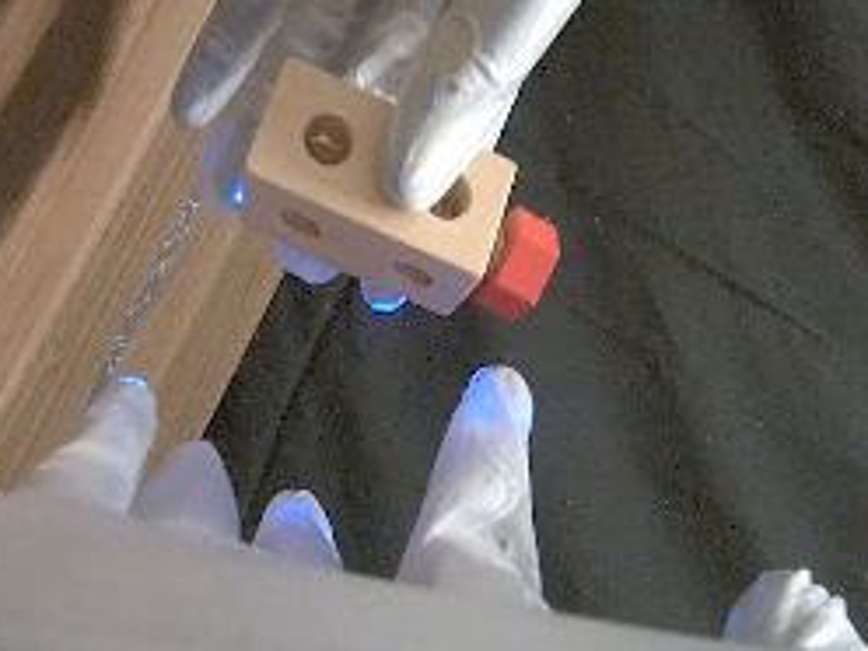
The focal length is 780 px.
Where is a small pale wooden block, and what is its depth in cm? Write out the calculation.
Location: (320, 208)
Edges: (256, 135), (495, 244)
Size in the image = √((495 - 256)² + (244 - 135)²) = 263 px
Physical size ≈ 6.1 cm
Distance = focal length × physical size / size in the image = 780 × 6.1 / 263 = 18.1 cm
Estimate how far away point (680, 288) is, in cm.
70.6
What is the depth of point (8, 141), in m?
0.249
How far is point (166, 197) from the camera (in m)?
0.382
